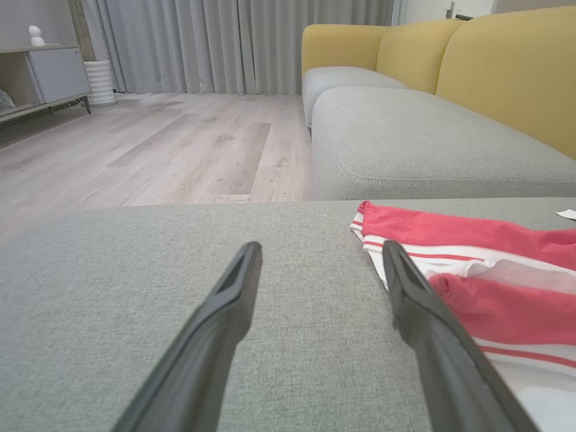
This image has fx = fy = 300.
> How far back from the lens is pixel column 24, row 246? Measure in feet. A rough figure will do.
1 ft
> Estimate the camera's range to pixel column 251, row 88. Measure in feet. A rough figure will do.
11 ft
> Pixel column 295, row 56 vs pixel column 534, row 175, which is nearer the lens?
pixel column 534, row 175
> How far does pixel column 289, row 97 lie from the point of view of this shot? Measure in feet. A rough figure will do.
11 ft
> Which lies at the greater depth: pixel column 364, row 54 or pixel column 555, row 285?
pixel column 364, row 54
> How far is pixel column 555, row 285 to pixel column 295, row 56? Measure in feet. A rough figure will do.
12 ft
